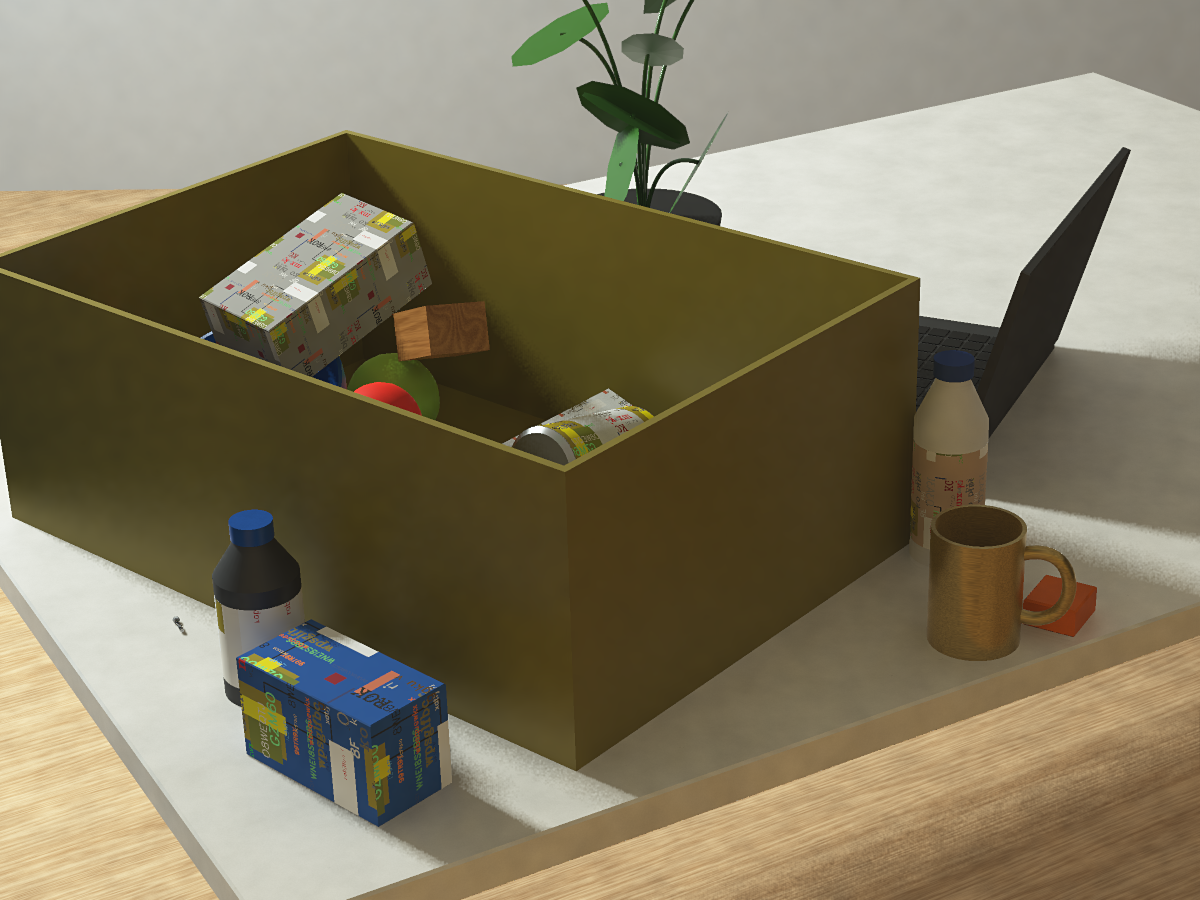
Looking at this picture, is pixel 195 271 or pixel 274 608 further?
pixel 195 271

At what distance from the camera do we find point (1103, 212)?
203.9 centimetres

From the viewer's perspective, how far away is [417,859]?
1450 mm

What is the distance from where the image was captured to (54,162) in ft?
15.241

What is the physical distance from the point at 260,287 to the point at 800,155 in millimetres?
1030

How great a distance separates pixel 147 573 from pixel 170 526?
0.206 ft

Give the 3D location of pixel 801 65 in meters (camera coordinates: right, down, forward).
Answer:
(0.389, -0.742, 4.498)

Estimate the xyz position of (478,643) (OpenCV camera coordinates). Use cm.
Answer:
(-8.1, 12.9, 155.2)

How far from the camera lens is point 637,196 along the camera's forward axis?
2085 millimetres

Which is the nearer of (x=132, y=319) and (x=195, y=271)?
(x=132, y=319)

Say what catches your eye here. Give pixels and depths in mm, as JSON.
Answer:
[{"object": "block", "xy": [441, 331], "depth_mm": 1889}, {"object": "box", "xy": [345, 721], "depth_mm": 1466}]

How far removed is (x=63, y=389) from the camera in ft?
5.807

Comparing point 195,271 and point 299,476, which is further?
point 195,271

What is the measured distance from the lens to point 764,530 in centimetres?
163.5

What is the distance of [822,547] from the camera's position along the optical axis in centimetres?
170.4

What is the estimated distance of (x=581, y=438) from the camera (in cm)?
171.7

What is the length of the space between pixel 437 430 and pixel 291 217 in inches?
23.01

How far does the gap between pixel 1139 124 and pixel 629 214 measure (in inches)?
41.51
